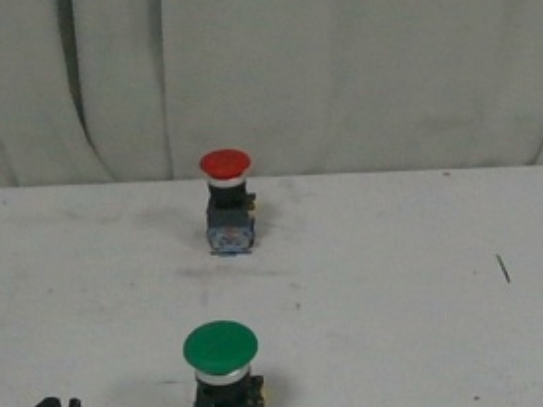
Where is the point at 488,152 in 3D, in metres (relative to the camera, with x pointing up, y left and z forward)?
(0.046, -0.197, 0.704)

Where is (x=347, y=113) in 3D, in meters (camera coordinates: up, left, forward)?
(0.078, -0.066, 0.679)

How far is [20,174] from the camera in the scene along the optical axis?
71.8 centimetres

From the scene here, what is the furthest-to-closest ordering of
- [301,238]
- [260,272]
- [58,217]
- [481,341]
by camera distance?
[58,217], [301,238], [260,272], [481,341]

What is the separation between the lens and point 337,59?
2.123ft

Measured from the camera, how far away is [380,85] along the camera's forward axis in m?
0.66

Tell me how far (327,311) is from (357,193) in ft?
0.56

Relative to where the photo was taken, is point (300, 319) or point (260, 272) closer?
point (300, 319)

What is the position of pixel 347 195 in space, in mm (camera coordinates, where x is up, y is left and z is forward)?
(7, -66, 684)

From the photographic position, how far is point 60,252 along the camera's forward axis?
627 millimetres

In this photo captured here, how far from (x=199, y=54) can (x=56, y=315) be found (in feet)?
0.78

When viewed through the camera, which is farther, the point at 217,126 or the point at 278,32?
the point at 217,126

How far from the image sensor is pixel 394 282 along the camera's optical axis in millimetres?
570

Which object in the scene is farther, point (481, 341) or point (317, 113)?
point (317, 113)

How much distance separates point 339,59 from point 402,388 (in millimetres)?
290

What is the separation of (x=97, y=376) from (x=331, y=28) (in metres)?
0.32

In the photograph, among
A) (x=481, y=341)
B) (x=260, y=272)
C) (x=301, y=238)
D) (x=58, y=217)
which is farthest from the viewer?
(x=58, y=217)

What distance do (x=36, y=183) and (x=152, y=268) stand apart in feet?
0.62

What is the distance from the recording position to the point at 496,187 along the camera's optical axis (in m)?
0.68

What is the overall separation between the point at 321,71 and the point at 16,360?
329 millimetres

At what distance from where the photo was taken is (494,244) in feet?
1.99

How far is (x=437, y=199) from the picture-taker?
0.67 m

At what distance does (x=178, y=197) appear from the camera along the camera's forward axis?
69.4 centimetres
